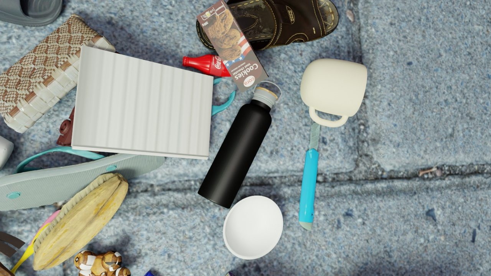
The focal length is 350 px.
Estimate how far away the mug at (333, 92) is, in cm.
62.9
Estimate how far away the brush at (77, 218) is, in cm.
53.7
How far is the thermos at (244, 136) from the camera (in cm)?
60.8
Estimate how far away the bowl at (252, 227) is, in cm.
61.2
